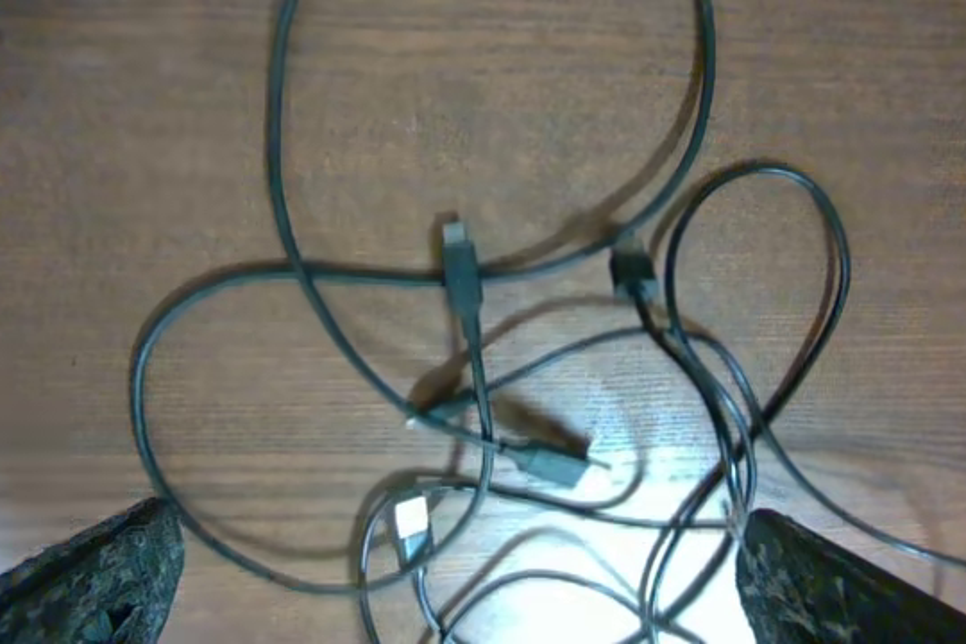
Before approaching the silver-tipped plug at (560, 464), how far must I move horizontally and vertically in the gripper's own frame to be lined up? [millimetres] right: 35 millimetres / down: 68 millimetres
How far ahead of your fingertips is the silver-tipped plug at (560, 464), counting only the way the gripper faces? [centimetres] 10.4 centimetres
